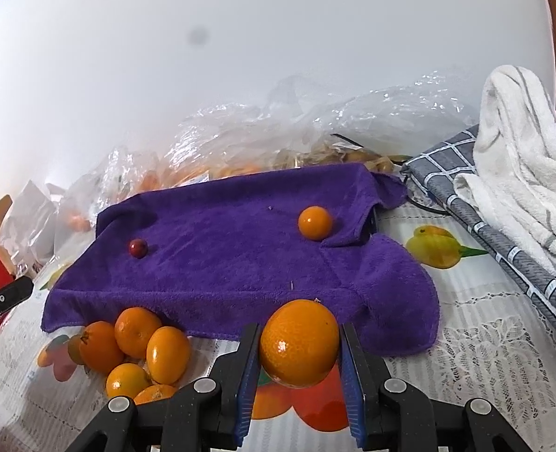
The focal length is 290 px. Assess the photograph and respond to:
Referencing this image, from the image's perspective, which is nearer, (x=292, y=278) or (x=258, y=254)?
(x=292, y=278)

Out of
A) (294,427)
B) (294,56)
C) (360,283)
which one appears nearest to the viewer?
(294,427)

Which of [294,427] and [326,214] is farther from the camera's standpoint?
[326,214]

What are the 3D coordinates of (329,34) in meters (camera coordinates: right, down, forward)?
(0.069, -0.289, 0.354)

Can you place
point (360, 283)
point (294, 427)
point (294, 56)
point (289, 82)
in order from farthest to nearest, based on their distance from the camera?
point (294, 56), point (289, 82), point (360, 283), point (294, 427)

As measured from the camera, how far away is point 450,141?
0.301 m

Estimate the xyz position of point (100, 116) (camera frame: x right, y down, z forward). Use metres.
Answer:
(-0.370, -0.236, 0.484)

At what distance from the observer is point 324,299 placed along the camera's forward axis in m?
0.161

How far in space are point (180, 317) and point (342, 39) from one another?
0.414 m

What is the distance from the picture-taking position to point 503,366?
118mm

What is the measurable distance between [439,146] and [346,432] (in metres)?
0.321

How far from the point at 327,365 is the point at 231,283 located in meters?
0.158

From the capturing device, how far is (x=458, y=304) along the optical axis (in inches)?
6.70

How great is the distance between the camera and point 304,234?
262 mm

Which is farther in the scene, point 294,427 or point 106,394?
point 106,394

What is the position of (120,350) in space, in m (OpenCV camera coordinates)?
(-0.127, 0.093, 0.185)

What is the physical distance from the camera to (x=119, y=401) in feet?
0.198

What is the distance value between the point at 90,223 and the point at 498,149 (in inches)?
24.22

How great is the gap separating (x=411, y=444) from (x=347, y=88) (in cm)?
44.2

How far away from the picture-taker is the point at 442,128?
313mm

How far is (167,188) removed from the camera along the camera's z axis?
1.351 ft

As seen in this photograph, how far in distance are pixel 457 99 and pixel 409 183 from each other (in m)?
0.124

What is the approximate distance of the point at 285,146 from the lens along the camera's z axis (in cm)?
37.0
